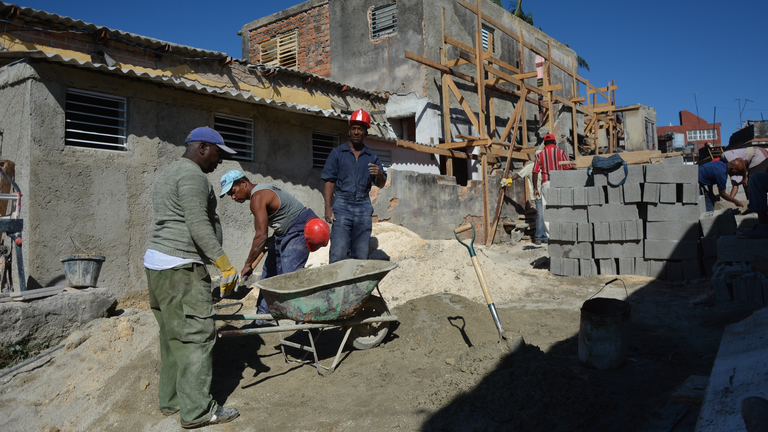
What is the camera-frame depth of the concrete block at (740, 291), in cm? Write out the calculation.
Edges: (739, 277), (741, 301)
Real size across the view ≈ 26.5 cm
Size in pixels = √((741 - 739)² + (301 - 277)²) = 24 px
Focal length ≈ 460 px
Distance from the camera = focal length × real size / size in pixels = 460 × 26.5 / 24 = 507.9 cm
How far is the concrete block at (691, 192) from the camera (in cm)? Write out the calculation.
Edges: (690, 183), (690, 203)
Real size across the view ≈ 28.2 cm
Size in pixels = 203 - 183 = 20 px
Distance from the camera = focal length × real size / size in pixels = 460 × 28.2 / 20 = 648.6 cm
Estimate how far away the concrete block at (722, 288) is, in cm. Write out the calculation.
Edges: (719, 272), (726, 300)
Real size across the view ≈ 32.2 cm
Size in pixels = √((726 - 719)² + (300 - 272)²) = 29 px
Distance from the camera = focal length × real size / size in pixels = 460 × 32.2 / 29 = 510.8 cm
